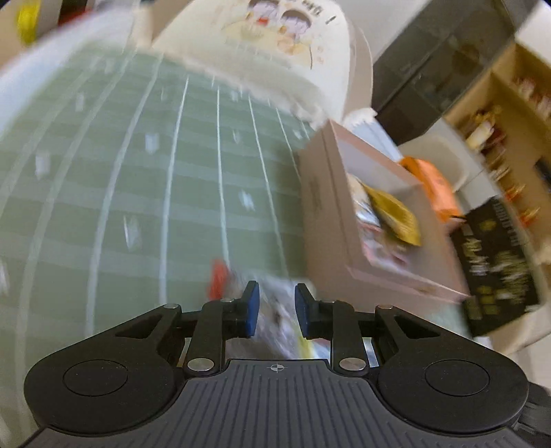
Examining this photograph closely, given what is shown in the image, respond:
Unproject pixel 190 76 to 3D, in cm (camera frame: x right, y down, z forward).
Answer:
(-12.5, -21.9, 31.3)

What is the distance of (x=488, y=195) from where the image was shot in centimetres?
91.6

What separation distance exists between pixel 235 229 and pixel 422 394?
0.593 ft

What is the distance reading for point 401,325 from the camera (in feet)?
0.261

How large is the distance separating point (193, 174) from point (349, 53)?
38.4 cm

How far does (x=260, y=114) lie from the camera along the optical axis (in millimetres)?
340

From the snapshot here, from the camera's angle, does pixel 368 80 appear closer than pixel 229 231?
No

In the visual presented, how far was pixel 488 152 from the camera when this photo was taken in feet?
3.438

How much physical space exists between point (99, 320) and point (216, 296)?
0.080 metres

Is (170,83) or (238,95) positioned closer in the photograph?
(170,83)

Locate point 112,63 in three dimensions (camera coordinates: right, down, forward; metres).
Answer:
(-0.226, -0.225, 0.246)

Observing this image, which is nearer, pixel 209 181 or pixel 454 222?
pixel 209 181

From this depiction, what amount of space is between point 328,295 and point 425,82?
1.737m

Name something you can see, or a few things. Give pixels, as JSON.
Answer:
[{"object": "silvery snack pkt", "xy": [276, 310]}]

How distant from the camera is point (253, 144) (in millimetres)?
288

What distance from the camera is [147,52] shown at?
0.300 metres

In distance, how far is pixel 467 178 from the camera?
1.020m

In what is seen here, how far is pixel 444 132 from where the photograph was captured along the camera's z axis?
1143mm
